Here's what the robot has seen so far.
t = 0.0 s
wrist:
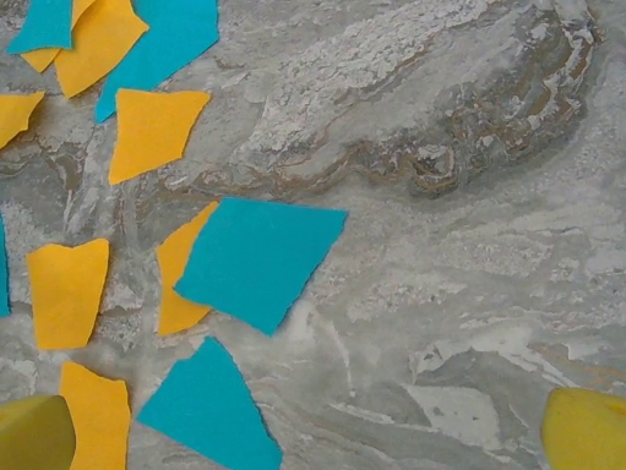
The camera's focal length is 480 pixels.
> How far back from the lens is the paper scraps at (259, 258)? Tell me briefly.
It's roughly 0.211 m from the lens.
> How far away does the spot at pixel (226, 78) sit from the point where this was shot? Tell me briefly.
About 0.243 m from the camera.
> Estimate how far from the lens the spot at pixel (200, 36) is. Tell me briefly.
It's roughly 0.254 m from the lens.
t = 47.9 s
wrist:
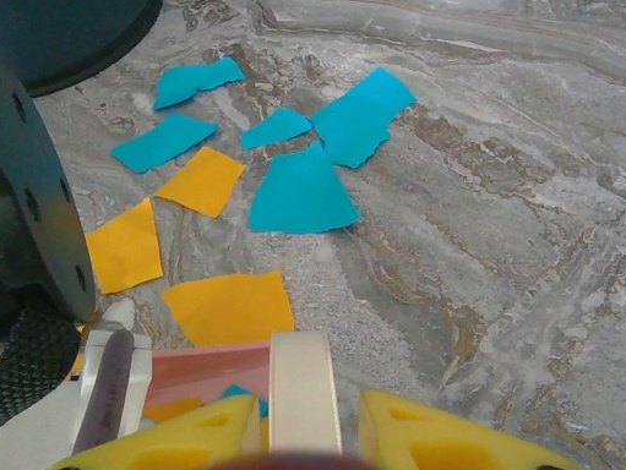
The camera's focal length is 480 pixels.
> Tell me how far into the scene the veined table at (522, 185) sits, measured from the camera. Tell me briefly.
The camera is 0.313 m from the veined table at (522, 185).
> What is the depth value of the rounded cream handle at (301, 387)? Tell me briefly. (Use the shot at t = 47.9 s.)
The rounded cream handle at (301, 387) sits about 0.099 m away.
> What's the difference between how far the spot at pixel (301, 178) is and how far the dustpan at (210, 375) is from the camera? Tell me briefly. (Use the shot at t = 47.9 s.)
It's 0.068 m farther away.
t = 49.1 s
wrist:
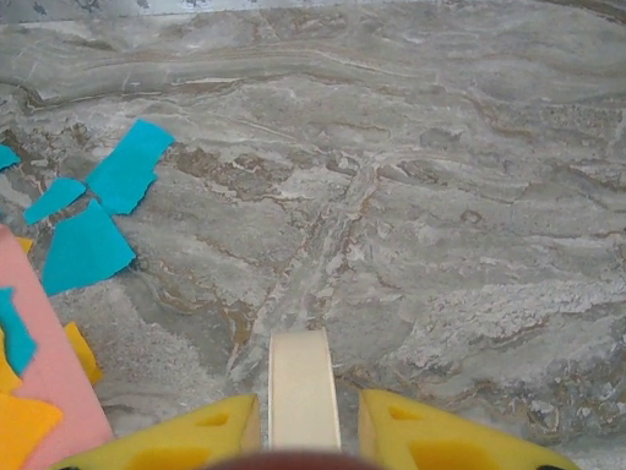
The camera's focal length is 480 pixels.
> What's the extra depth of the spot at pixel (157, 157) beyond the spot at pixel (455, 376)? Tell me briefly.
The spot at pixel (157, 157) is 0.111 m farther back.
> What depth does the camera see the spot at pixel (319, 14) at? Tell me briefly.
0.486 m from the camera.
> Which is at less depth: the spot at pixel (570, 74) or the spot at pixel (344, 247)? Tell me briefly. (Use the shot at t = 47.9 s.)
The closer one is the spot at pixel (344, 247).
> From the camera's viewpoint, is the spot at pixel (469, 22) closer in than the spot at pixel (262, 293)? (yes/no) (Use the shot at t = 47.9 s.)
no
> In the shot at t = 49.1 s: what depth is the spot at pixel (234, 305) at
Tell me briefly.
Maybe 0.319 m.
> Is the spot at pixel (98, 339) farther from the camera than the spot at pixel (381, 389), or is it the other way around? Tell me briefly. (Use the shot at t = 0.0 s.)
I think the spot at pixel (98, 339).
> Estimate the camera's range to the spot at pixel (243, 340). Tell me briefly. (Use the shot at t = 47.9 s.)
That's 0.269 m.
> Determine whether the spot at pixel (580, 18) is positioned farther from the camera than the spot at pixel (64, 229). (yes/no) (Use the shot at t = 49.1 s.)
yes
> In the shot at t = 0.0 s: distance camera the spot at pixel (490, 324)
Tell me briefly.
It's about 0.183 m away.
